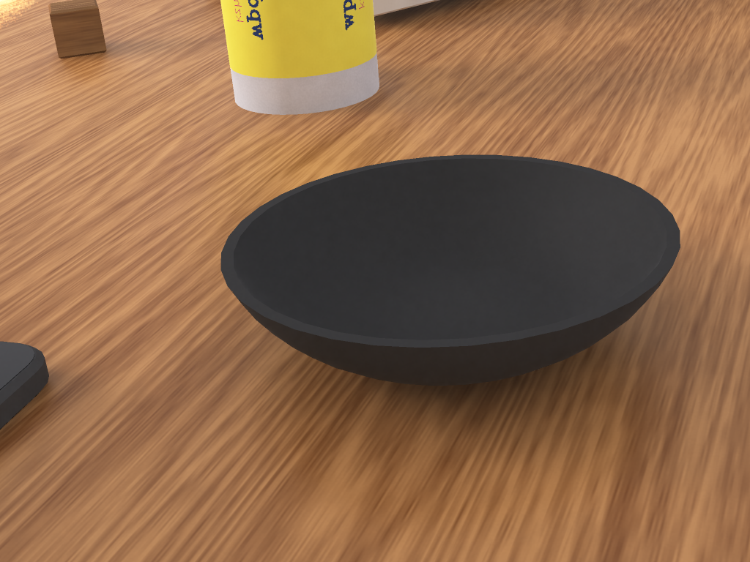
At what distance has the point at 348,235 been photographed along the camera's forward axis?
29.5cm

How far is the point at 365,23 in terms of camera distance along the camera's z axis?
0.44 m

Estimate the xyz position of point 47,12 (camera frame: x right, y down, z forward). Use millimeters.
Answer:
(-198, -163, 661)

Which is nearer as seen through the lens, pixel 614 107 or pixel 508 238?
pixel 508 238

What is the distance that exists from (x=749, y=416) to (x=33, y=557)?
5.71 inches

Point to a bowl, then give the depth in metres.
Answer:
(451,265), 0.292 metres

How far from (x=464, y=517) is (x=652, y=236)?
91 mm

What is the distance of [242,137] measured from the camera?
416 millimetres

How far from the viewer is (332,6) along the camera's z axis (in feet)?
1.38

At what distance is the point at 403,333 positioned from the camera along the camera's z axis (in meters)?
0.26

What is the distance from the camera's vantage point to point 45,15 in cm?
65.3

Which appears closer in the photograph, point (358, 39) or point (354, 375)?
point (354, 375)

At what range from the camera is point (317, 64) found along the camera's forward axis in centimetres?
42.8

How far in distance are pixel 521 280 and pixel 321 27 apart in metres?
0.18

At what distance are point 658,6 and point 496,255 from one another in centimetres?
30.8

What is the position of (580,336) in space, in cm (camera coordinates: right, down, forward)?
(4.1, 1.1, 22.0)

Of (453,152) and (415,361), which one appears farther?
(453,152)

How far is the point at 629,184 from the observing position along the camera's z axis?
27.7 cm
